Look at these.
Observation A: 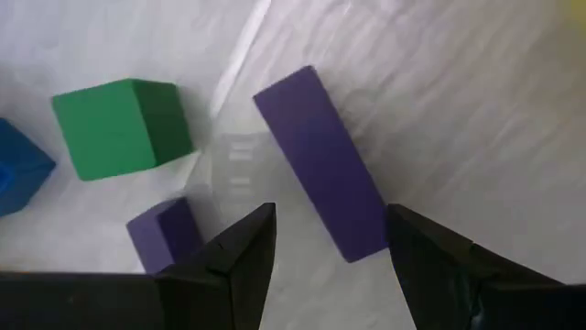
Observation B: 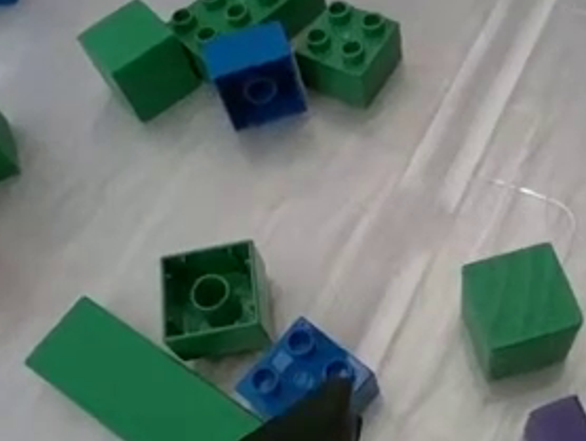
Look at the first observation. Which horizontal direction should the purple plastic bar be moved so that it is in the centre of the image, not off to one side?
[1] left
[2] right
[2]
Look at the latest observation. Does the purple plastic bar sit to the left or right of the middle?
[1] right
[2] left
[1]
